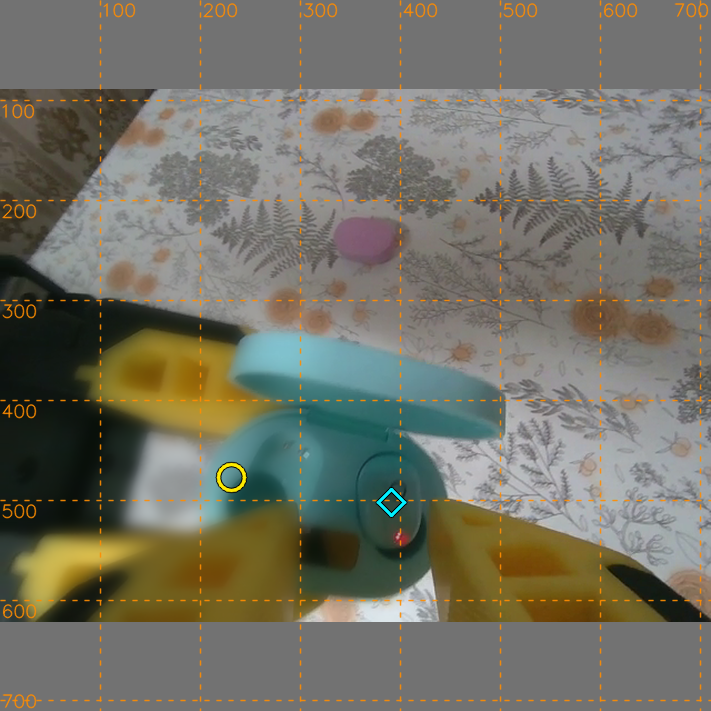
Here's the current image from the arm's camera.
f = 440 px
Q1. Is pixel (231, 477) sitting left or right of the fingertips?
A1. left

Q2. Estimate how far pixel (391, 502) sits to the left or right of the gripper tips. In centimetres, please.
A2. 0.7 right

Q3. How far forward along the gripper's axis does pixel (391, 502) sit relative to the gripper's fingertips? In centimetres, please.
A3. 0.8

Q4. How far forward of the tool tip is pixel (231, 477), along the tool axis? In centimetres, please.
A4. 0.7

